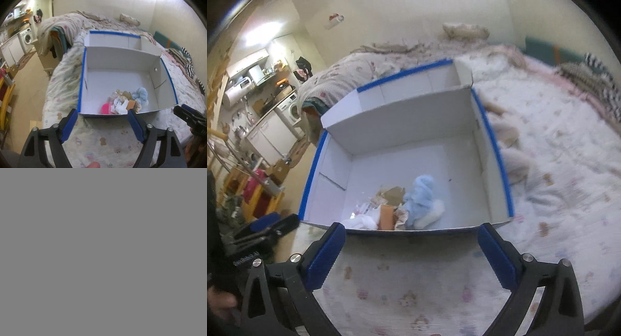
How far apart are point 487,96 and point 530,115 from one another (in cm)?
15.1

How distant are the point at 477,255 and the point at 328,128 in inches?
15.98

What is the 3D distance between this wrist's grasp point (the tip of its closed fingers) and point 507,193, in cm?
10.5

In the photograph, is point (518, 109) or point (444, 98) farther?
point (518, 109)

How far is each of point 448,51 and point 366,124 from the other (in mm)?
1231

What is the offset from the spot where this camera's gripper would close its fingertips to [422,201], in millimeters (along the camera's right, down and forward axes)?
(14, -2, 117)

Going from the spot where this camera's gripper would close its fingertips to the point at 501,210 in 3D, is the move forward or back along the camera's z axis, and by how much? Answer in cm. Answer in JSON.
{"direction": "forward", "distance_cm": 4.4}

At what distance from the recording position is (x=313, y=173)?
0.285m

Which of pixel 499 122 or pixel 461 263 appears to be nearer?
pixel 461 263

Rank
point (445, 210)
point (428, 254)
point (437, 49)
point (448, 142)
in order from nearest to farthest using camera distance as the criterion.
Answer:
point (428, 254), point (445, 210), point (448, 142), point (437, 49)

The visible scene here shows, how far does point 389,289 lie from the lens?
0.222 metres

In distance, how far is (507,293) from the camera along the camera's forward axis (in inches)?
6.42

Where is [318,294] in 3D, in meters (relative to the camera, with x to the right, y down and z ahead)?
(-0.203, 0.247, 0.229)

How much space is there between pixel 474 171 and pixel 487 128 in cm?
11.8

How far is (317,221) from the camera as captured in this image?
27.6 centimetres

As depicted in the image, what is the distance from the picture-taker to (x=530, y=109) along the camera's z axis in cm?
38.1

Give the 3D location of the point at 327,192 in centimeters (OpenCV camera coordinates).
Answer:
(-19.1, 3.0, 32.0)

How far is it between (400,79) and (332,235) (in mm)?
505

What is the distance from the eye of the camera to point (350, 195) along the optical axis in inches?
14.59

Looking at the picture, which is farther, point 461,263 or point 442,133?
point 442,133

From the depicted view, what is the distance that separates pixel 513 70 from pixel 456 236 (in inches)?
37.91

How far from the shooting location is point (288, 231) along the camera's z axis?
139mm

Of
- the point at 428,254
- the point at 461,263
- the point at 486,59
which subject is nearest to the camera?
the point at 461,263

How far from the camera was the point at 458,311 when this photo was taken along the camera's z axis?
17.0 centimetres

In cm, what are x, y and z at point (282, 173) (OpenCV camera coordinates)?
(-177.7, -8.6, 162.5)

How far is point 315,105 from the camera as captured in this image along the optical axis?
0.505 m

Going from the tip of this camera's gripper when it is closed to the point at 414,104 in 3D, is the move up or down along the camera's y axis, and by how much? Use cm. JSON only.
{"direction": "up", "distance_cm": 18.0}
